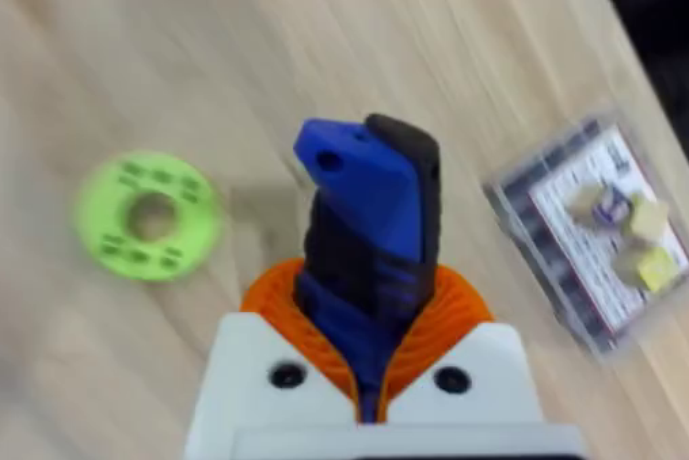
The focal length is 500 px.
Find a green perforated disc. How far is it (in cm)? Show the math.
Position in the image: (147, 173)
Opposite edges: (148, 152), (148, 280)
Span in pixels = 280 - 152 = 128 px
Physical span ≈ 8.7 cm
Distance from the camera = focal length · physical span / span in pixels = 500 · 8.7 / 128 = 34.0 cm
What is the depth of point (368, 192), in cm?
14.9
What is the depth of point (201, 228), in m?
0.34
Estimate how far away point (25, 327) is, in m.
0.34
